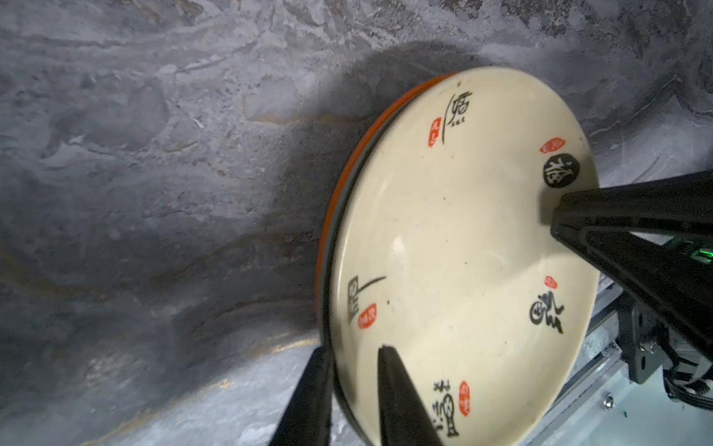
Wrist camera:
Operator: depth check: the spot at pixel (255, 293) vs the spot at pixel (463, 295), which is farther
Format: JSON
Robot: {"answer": "spot at pixel (463, 295)"}
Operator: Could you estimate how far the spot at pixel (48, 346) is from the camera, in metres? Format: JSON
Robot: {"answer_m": 0.103}
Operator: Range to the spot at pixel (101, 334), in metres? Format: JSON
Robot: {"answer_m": 0.108}
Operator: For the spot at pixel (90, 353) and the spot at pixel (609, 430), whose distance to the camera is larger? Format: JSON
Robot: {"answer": "spot at pixel (609, 430)"}
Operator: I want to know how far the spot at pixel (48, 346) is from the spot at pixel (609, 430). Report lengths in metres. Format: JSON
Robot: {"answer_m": 0.346}
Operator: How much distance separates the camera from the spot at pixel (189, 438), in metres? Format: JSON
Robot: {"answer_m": 0.126}
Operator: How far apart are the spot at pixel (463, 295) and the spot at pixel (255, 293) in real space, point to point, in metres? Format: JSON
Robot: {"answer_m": 0.098}
